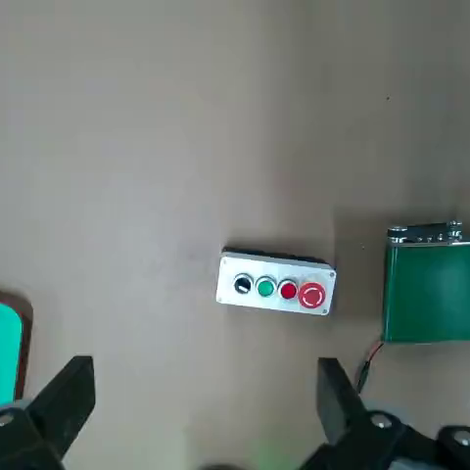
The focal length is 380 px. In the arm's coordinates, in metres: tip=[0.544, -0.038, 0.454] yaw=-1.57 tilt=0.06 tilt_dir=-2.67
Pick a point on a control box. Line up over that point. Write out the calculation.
Control box: at (276, 284)
Where the gripper would land: (220, 220)
Error right in the picture ≈ 0.081 m
Error up in the picture ≈ -0.085 m
Picture right, in the arm's axes = (cos(yaw), sin(yaw)) = (cos(-1.57), sin(-1.57)) = (0.001, -1.000)
Picture up, in the arm's axes = (-sin(yaw), cos(yaw)) = (1.000, 0.001)
Move = error right × picture right + error up × picture up = 0.081 × (0.001, -1.000) + (-0.085) × (1.000, 0.001) = (-0.085, -0.081) m
Target = tip + move = (0.544, -0.038) + (-0.085, -0.081) = (0.459, -0.119) m
Distance to move = √((-0.085)² + (-0.081)²) = 0.117 m
Lined up before moving (within 0.02 m)? 0.117 ≥ 0.02, so no
